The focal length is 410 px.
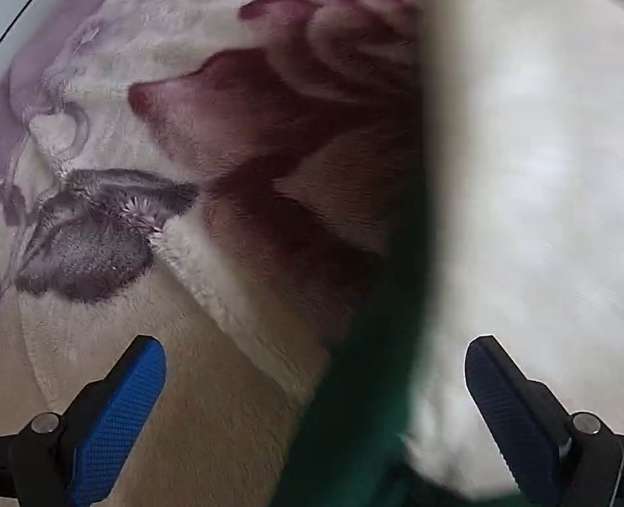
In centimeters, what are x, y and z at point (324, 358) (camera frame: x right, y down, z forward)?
(0.6, 5.1, 19.4)

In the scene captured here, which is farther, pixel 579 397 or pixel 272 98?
pixel 272 98

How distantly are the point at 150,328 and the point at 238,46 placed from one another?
0.701 feet

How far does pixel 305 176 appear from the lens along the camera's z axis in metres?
0.226

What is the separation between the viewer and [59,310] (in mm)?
259

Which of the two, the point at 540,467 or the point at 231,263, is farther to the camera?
the point at 231,263

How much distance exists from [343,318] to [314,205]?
0.209ft

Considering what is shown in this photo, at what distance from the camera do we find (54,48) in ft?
1.316

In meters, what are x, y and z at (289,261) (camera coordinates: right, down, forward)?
(-0.012, 0.004, 0.214)

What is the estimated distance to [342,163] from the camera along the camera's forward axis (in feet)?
0.727

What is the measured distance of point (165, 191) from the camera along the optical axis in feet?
0.827

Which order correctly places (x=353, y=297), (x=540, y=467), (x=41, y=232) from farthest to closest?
(x=41, y=232) → (x=353, y=297) → (x=540, y=467)

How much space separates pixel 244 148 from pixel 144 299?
11.3 cm

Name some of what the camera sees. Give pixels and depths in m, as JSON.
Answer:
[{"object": "flowered blanket", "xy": [193, 146], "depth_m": 0.258}]

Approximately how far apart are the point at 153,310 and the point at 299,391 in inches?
4.02

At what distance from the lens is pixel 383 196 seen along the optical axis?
0.209 meters

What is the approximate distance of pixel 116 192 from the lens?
10.57 inches

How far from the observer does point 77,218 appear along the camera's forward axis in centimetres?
27.9
